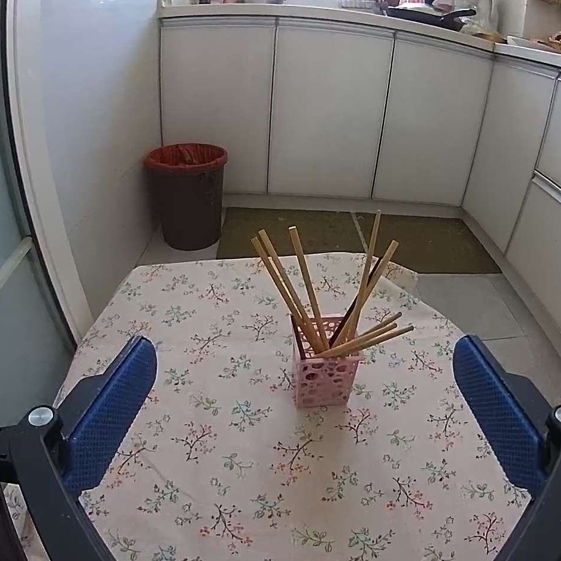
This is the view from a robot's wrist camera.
In this photo, of the pink perforated holder and the white cabinets, the one closer to the camera is the pink perforated holder.
In this photo, of the desk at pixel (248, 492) and the red liner, the one closer to the camera is the desk.
The red liner at pixel (187, 155) and the white cabinets at pixel (331, 110) are 52.6 cm apart.
Width-wise, the white cabinets comes in at 39.5 cm.
From the desk to the pink perforated holder at pixel (326, 373) it is 16.9 cm.
